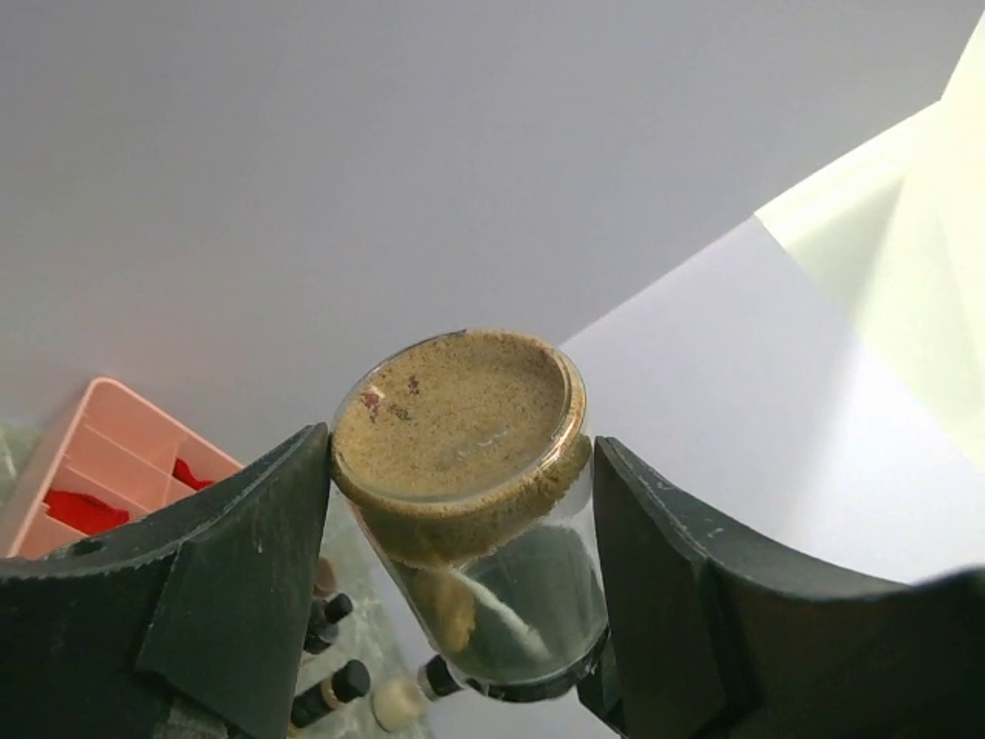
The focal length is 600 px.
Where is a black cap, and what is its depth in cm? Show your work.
Pixel: (350, 684)
Opposite edges: (334, 693), (367, 671)
Size in the image = √((367 − 334)² + (693 − 671)²) = 40 px
Real size ≈ 4.1 cm
Depth = focal length × real size ÷ size in the image = 600 × 4.1 ÷ 40 = 61.5 cm
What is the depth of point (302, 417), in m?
0.86
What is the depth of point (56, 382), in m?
0.61
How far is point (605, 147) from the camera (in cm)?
71.1
